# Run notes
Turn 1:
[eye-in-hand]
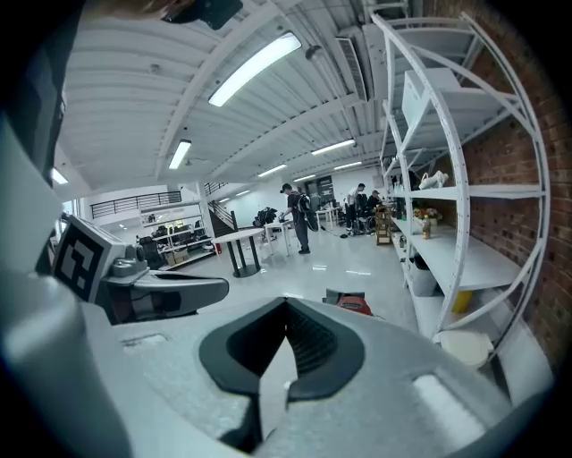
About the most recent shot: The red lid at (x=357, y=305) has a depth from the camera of 2.1 feet.
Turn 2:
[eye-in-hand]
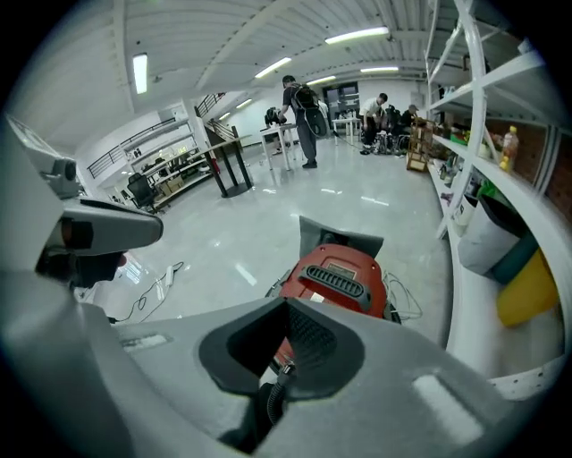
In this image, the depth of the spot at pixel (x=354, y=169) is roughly 5.9 feet.
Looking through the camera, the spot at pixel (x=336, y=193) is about 4.4 feet away.
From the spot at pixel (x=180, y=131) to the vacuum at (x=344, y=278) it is 17.0 feet.
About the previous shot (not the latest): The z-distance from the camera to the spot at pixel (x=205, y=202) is 13.5 feet.
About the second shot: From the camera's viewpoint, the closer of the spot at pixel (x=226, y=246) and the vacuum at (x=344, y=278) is the vacuum at (x=344, y=278).
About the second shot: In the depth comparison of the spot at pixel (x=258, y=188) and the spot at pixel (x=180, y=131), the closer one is the spot at pixel (x=258, y=188).
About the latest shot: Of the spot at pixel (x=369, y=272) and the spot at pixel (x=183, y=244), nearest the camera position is the spot at pixel (x=369, y=272).
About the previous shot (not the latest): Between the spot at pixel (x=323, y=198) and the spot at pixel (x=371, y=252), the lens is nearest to the spot at pixel (x=371, y=252).
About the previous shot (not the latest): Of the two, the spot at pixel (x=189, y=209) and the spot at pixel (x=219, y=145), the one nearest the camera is the spot at pixel (x=219, y=145).
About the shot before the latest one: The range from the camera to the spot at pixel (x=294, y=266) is 7.9 feet.
